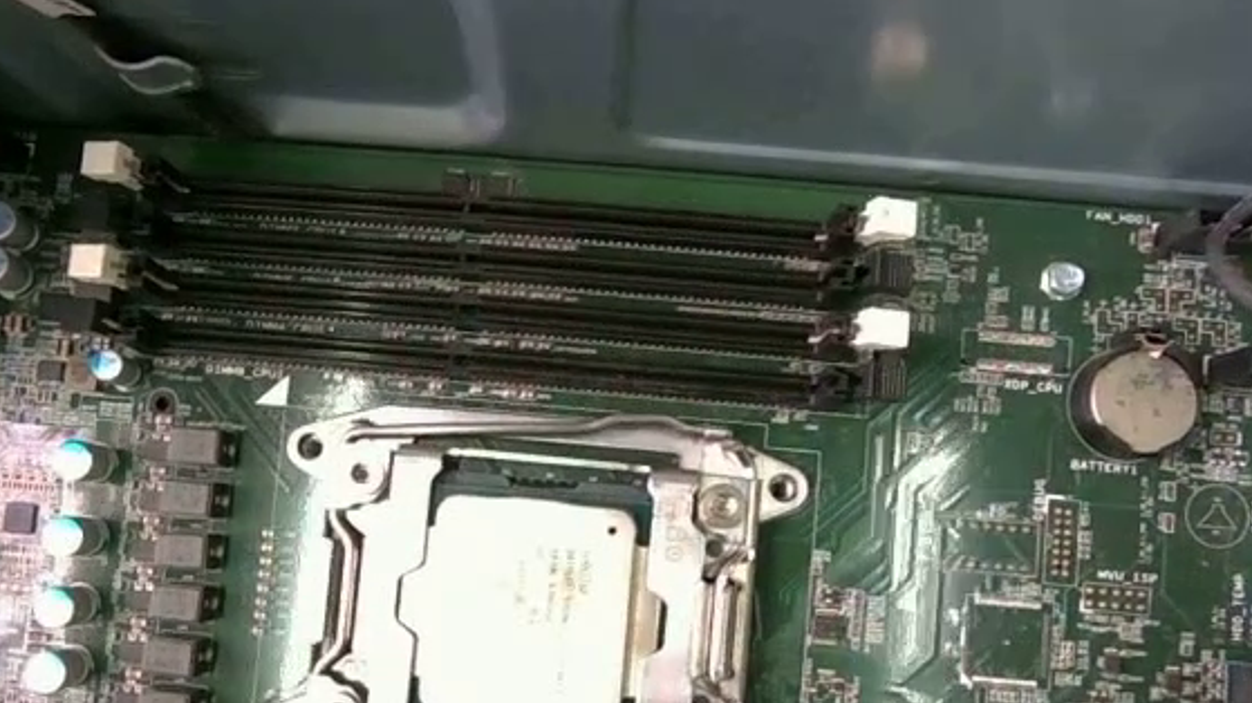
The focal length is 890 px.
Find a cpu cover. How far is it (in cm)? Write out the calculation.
Position in the image: (695, 578)
Endpoints: (325, 595), (751, 625)
Size in the image = √((751 - 325)² + (625 - 595)²) = 427 px
Real size ≈ 8.2 cm
Depth = focal length · real size / size in the image = 890 · 8.2 / 427 = 17.1 cm
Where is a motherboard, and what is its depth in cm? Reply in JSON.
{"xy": [997, 603], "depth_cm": 17.2}
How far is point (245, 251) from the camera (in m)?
0.179
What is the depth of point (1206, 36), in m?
0.125
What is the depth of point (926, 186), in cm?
17.7
